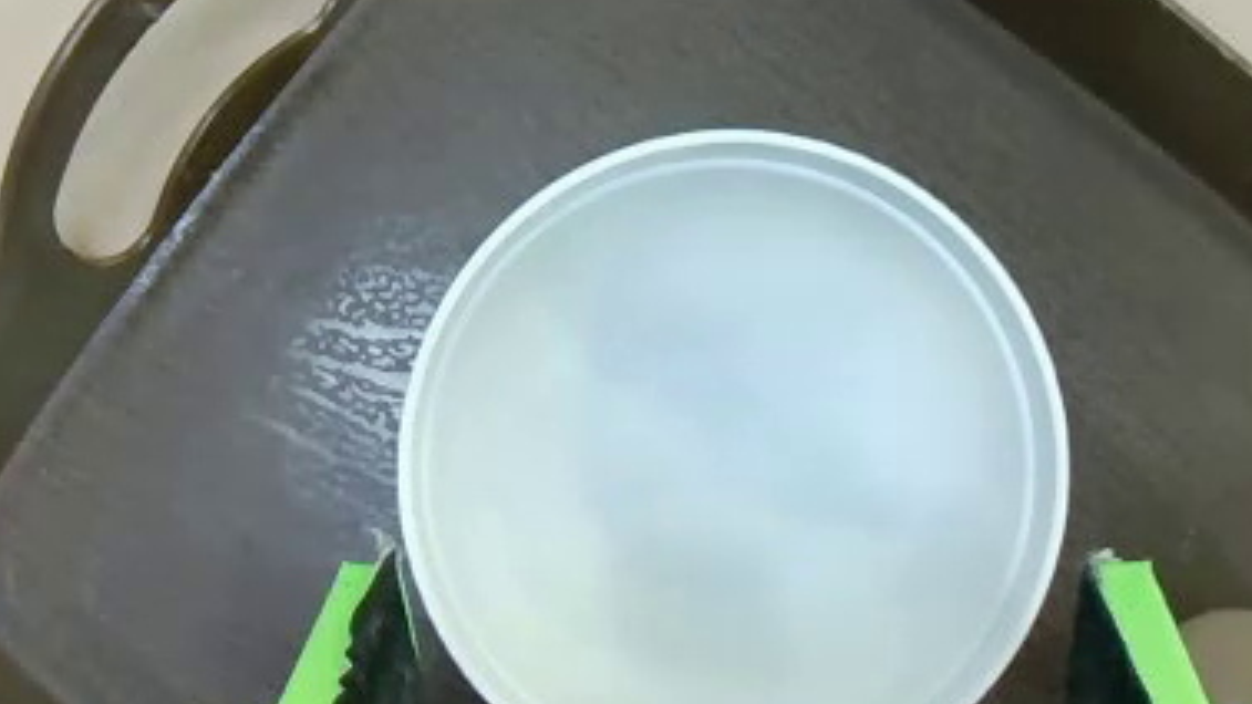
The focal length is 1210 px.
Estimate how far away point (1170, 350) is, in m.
0.262
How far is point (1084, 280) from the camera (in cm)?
26.2
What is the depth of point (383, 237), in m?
0.245
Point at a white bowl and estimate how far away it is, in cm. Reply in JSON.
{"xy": [735, 413], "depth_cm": 22.6}
